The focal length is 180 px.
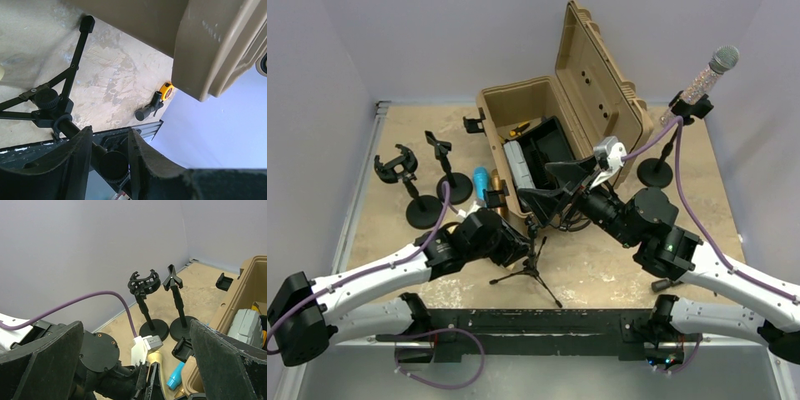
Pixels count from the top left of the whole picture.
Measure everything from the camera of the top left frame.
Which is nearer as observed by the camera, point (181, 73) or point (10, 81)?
point (181, 73)

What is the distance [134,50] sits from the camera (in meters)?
0.338

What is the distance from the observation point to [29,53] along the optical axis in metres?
0.185

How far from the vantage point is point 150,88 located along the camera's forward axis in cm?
49.7

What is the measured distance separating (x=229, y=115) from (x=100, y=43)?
1.912 feet

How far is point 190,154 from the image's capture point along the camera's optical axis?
0.725 m

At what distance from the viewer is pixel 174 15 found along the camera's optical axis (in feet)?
0.315

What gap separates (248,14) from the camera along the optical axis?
67mm

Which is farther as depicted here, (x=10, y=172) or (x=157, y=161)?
(x=157, y=161)

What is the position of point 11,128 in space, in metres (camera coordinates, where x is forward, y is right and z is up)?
(0.215, -0.156, -0.036)

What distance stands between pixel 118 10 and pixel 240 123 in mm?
672

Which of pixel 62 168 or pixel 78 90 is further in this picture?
pixel 78 90

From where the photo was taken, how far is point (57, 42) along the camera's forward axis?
20.3 centimetres

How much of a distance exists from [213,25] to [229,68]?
26 millimetres

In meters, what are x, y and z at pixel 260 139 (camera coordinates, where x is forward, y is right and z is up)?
(0.625, 0.421, -0.132)

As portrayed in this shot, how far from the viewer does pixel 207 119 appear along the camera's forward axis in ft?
2.298

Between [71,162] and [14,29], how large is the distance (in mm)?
151
